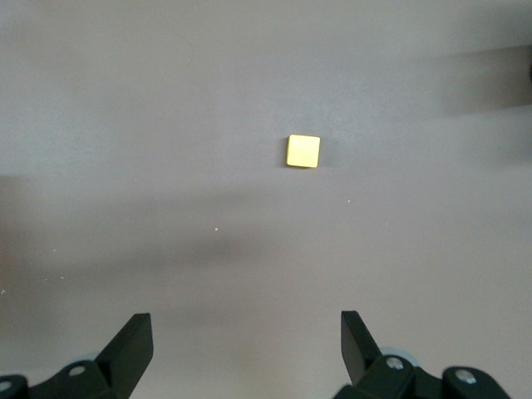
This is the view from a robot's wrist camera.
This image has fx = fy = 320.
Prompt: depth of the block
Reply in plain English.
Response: Looking through the camera, the block is about 52.4 cm away.

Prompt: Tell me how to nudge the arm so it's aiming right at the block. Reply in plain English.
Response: Centering the claw on the block means moving it 7.2 cm to the right and 10.4 cm up.

